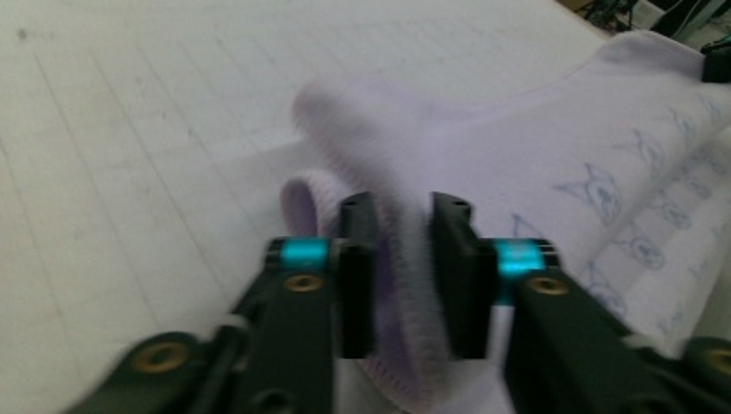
Tell me if the surface at (468, 266) is nearer to the camera than 0.04 meters. Format: JSON Answer: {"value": false}
Can you see whether the surface at (659, 250) or the surface at (492, 25) is farther from the camera? Format: JSON Answer: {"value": "surface at (492, 25)"}
How far does the surface at (342, 61) lie from the point of view of this shot in meters? Format: JSON Answer: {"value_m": 0.226}
Depth difference? the surface at (687, 68) vs. the surface at (407, 64). Measure in meters. Format: JSON Answer: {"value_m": 0.045}
Along the viewing direction, how far away is the surface at (64, 287) in meters? Format: JSON Answer: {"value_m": 0.107}
